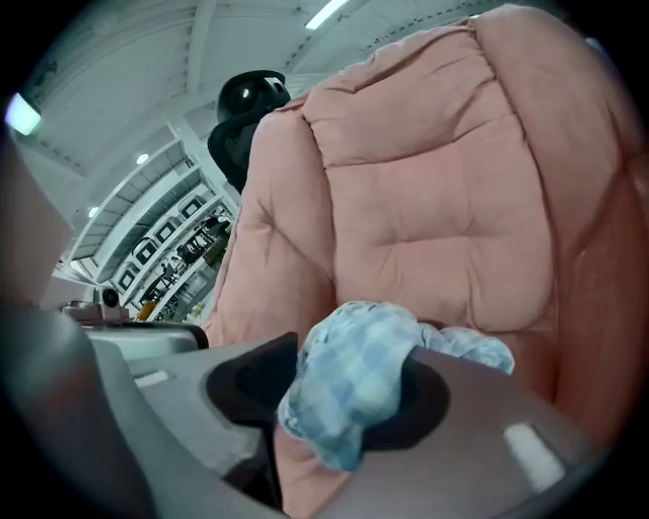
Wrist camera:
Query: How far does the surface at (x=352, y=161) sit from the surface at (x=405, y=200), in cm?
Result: About 11.8 centimetres
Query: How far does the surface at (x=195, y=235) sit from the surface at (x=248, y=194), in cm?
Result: About 309.5 centimetres
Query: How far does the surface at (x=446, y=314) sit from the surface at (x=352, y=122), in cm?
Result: About 34.7 centimetres
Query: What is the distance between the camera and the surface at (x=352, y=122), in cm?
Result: About 20.7 centimetres
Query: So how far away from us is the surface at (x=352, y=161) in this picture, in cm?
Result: About 24.6 centimetres
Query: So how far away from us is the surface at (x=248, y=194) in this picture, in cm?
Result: About 27.2 centimetres
